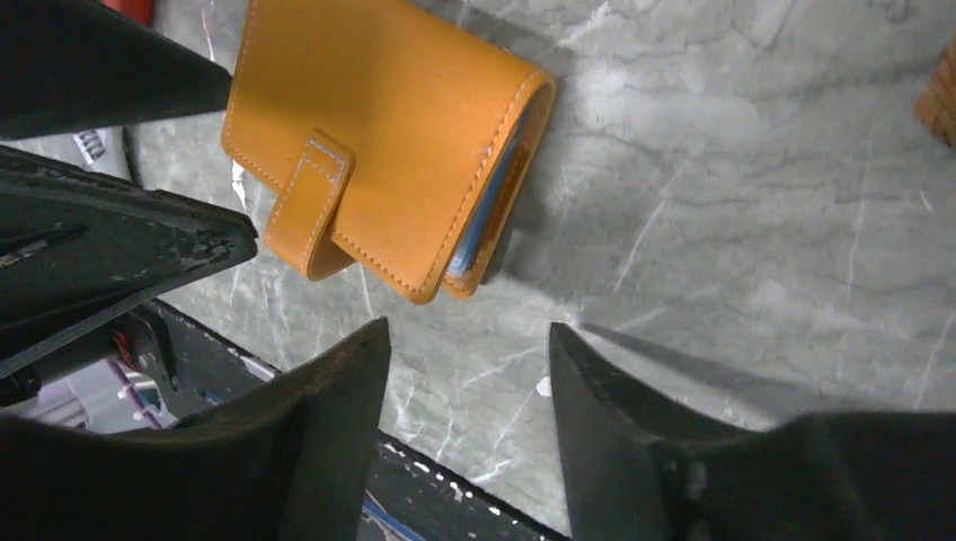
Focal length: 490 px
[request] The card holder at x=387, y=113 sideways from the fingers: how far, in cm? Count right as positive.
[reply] -2.2
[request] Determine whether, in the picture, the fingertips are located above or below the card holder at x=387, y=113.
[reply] below
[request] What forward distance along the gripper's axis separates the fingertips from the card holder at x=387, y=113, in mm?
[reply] 39
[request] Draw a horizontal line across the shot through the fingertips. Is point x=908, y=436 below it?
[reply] yes
